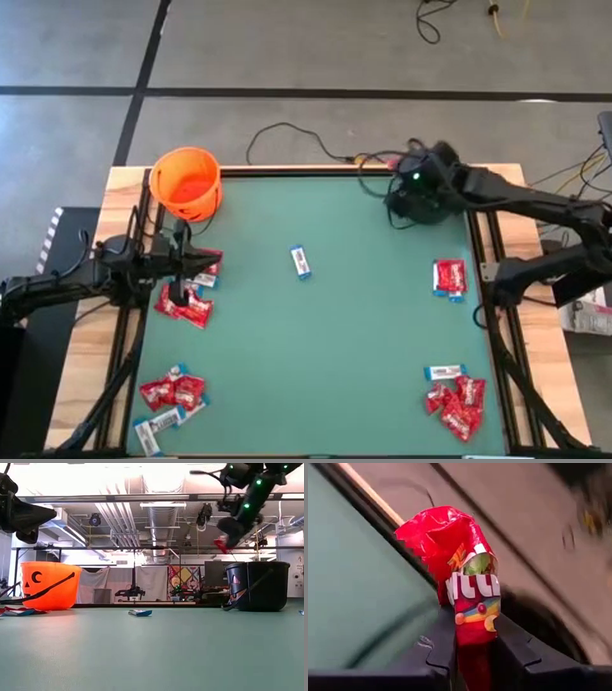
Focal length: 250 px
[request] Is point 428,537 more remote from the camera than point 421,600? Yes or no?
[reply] No.
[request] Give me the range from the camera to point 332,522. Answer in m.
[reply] 0.296
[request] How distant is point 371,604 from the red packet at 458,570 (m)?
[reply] 0.219
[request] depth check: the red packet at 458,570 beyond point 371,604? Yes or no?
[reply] No.
